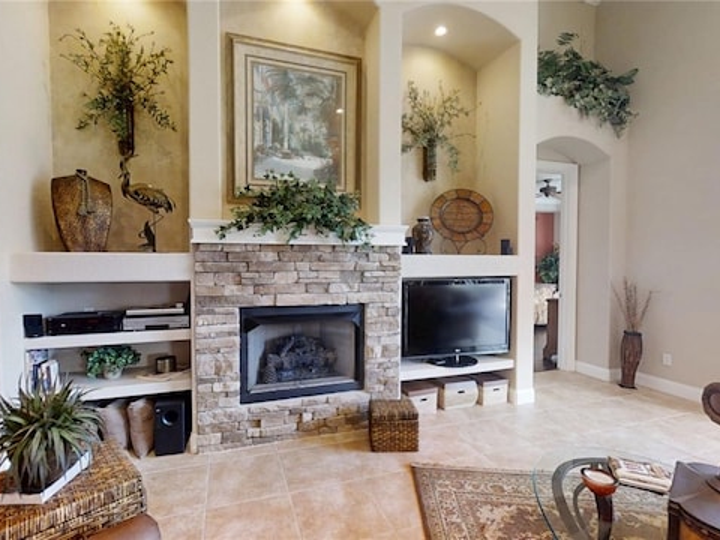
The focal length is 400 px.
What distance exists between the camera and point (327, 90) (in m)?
3.32

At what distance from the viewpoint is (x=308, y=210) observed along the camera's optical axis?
2.62 meters

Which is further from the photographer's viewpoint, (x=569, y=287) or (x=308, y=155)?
(x=569, y=287)

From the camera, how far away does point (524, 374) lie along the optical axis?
145 inches

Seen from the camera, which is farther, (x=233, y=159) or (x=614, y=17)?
(x=614, y=17)

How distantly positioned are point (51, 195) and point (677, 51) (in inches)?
213

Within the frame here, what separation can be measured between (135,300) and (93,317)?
0.43 m

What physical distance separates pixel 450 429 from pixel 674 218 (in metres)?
2.97

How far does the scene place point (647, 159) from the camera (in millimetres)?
4134

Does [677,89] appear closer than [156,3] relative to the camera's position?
No

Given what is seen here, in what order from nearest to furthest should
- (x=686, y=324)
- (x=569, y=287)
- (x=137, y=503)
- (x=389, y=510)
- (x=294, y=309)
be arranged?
(x=137, y=503), (x=389, y=510), (x=294, y=309), (x=686, y=324), (x=569, y=287)

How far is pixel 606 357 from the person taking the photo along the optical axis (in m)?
4.37

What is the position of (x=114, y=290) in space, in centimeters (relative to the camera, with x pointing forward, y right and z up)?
(287, -185, -15)

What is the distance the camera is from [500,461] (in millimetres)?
2617

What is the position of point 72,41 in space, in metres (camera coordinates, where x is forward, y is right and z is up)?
(2.77, -2.10, 1.67)

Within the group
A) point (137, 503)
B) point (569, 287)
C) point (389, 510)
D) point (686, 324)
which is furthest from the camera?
point (569, 287)

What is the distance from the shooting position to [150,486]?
222cm

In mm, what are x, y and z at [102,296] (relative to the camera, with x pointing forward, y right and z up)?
(2853, -1929, -196)

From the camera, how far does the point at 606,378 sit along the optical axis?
437cm

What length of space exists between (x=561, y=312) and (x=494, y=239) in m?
1.66

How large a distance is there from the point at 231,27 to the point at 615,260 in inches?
170

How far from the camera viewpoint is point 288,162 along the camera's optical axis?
127 inches

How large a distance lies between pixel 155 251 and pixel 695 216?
15.3 ft
